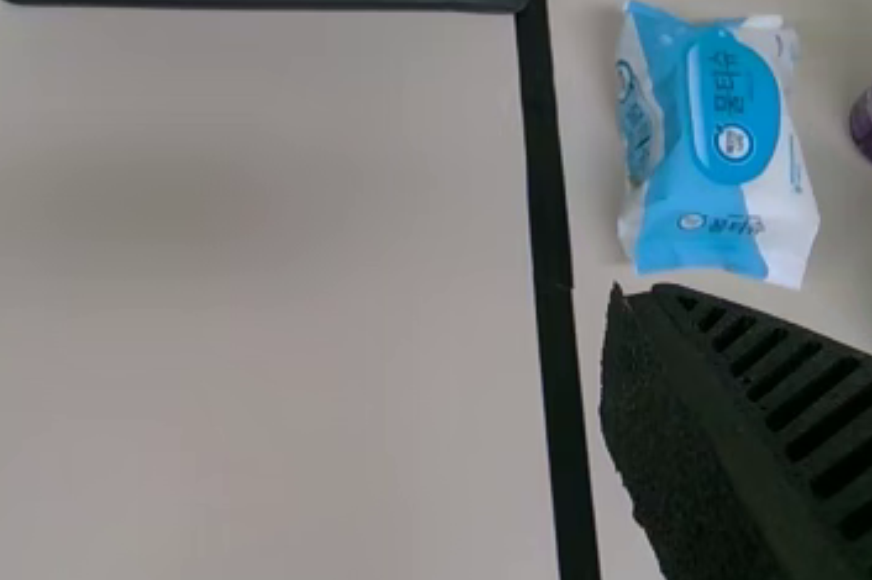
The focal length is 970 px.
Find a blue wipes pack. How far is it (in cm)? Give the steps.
Position in the image: (720, 198)
Endpoints: (718, 23), (718, 267)
Apparent span = 267 - 23 = 244 px
Actual span ~ 12.0 cm
Depth = focal length * actual span / apparent span = 970 * 12.0 / 244 = 47.7 cm
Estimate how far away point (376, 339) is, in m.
0.460
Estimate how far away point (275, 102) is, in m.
0.514
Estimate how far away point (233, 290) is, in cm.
47.0
